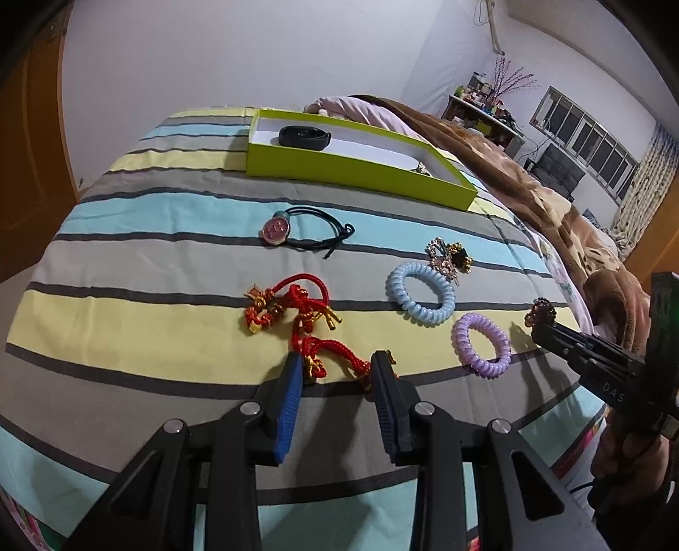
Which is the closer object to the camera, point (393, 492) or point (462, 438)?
point (462, 438)

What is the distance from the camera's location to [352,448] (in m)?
0.107

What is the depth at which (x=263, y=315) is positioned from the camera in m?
0.137

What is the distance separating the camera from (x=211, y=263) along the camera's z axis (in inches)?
5.95

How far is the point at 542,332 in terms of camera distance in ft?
0.545

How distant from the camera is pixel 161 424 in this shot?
8.7cm

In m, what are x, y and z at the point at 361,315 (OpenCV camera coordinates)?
(0.016, 0.015, 0.159)

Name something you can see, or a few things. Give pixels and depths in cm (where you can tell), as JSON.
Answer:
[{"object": "blue coil tie", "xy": [420, 293]}, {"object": "red knotted cord bracelet", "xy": [302, 308]}, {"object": "pink charm", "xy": [275, 230], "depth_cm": 17.3}, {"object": "black band", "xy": [304, 136]}, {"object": "purple coil tie", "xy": [481, 343]}, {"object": "green box", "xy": [356, 169], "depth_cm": 23.5}]

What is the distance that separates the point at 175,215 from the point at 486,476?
0.231 meters

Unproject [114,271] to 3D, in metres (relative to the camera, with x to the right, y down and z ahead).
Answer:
(-0.142, -0.013, 0.123)

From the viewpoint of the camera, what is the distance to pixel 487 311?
195 millimetres

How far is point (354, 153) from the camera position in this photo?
0.319m

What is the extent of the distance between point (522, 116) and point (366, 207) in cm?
275.2

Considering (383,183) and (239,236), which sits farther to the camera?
(383,183)

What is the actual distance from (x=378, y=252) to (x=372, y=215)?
5.1cm

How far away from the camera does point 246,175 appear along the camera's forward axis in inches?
8.62

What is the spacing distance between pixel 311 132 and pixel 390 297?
0.258 metres

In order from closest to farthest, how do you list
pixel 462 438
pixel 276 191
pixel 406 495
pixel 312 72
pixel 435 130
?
1. pixel 462 438
2. pixel 406 495
3. pixel 276 191
4. pixel 435 130
5. pixel 312 72
